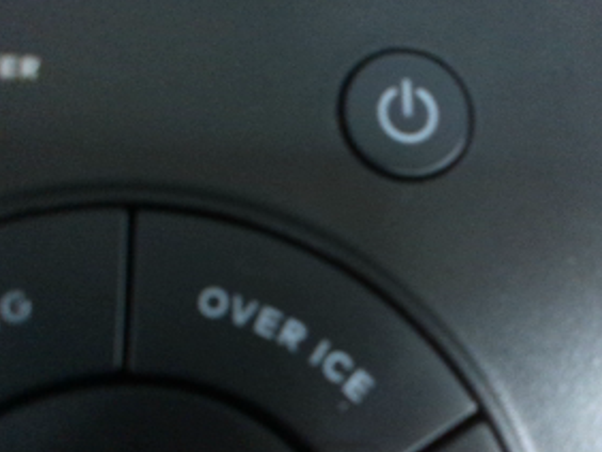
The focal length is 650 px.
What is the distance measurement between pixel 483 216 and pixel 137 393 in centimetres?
3.3

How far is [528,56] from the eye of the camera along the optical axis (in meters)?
0.061

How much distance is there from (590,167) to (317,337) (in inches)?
1.19

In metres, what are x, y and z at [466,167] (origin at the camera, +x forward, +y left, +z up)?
(0.058, -0.015, 0.005)

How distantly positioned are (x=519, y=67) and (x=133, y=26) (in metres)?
0.035

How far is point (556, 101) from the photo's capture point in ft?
0.200

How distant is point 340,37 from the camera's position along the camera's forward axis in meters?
0.059

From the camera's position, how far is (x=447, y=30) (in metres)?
0.061

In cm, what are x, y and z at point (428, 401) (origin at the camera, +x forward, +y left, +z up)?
(5.3, -1.0, -1.4)

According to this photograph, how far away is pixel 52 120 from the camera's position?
54 millimetres

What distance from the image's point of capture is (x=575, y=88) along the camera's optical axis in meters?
0.061

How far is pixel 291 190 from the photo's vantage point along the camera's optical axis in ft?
0.182

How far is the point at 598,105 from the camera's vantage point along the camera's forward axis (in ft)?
0.201

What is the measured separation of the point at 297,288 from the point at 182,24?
0.082ft

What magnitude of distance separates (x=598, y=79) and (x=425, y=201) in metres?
0.021

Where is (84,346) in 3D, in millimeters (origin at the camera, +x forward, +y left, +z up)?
(50, 16, -9)

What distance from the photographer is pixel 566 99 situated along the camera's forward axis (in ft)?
0.200
